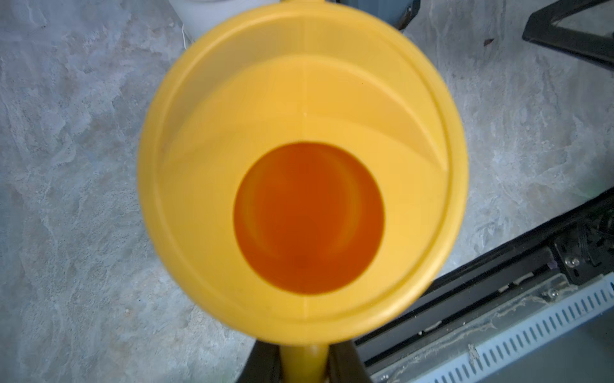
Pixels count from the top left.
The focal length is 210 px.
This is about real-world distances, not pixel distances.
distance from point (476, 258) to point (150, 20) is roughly 23.7 inches
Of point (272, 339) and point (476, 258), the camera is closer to point (272, 339).
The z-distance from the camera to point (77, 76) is 12.7 inches.
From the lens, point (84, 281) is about 11.8 inches away.
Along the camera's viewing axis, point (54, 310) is 11.6 inches out.
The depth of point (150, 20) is 13.2 inches.
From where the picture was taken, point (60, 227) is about 12.0 inches away.
